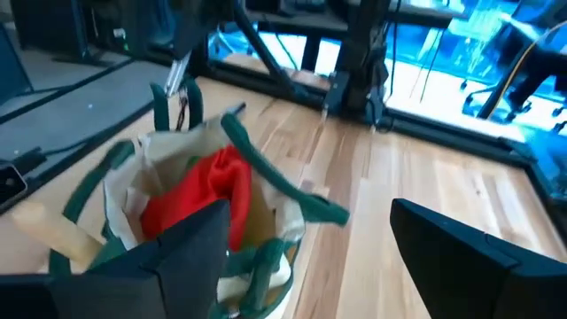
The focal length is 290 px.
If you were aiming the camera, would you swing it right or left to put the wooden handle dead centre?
Left
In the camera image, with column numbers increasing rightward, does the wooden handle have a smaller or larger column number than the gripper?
Smaller
